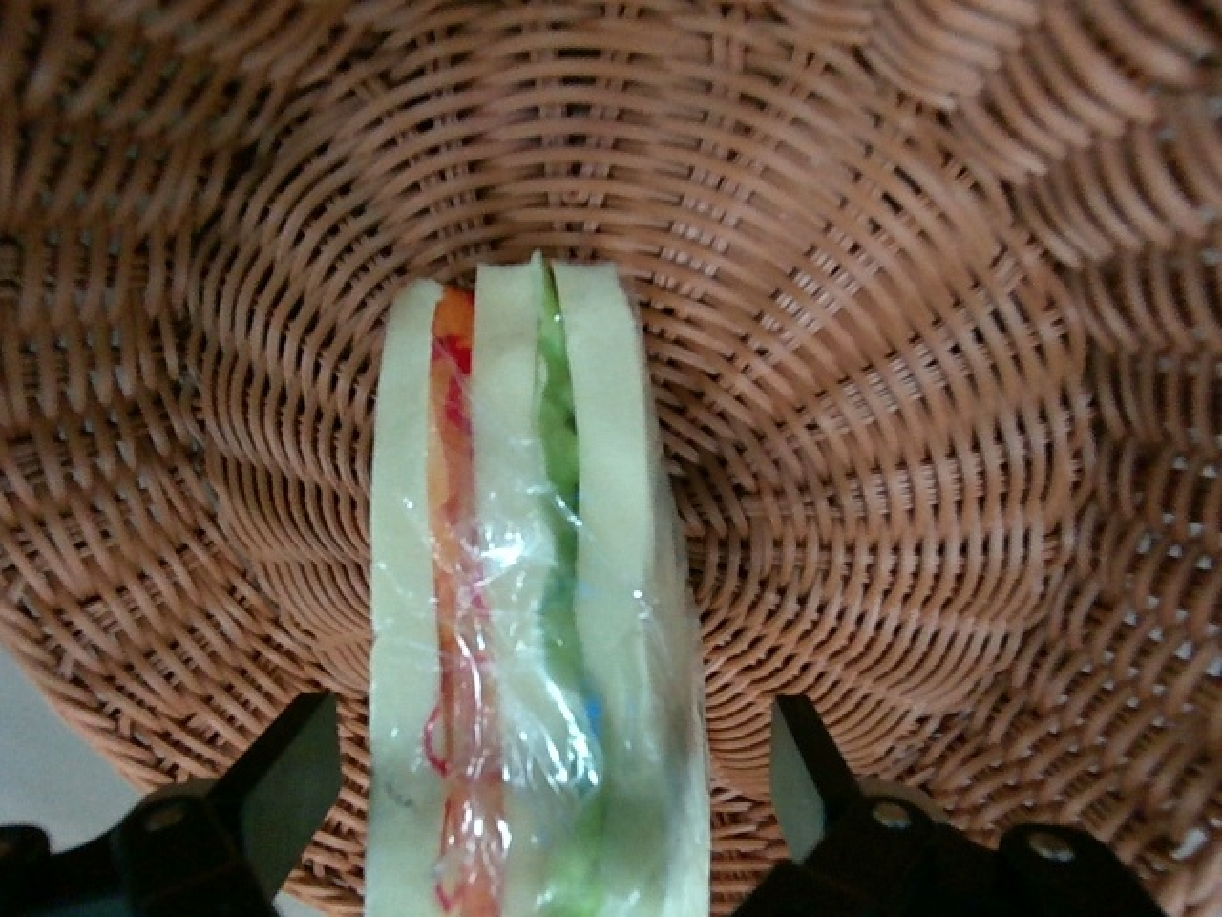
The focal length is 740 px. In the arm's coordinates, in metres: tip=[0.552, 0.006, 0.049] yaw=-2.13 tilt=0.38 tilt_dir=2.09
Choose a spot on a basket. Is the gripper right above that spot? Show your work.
Basket: pixel (909, 230)
Going straight down, the gripper lands at: (592, 608)
Error right in the picture ~ 0.063 m
Error up in the picture ~ 0.097 m
Picture right, in the arm's axes = (cos(yaw), sin(yaw)) = (cos(-2.13), sin(-2.13)) = (-0.531, -0.848)
Picture up, in the arm's axes = (-sin(yaw), cos(yaw)) = (0.848, -0.531)
Move = error right * picture right + error up * picture up = 0.063 * (-0.531, -0.848) + 0.097 * (0.848, -0.531) = (0.049, -0.105) m
Goal = tip + move = (0.552, 0.006) + (0.049, -0.105) = (0.601, -0.099) m
Distance to move = sqrt(0.049**2 + (-0.105)**2) = 0.116 m
Lined up (within 0.02 m)? 0.116 >= 0.02, so no
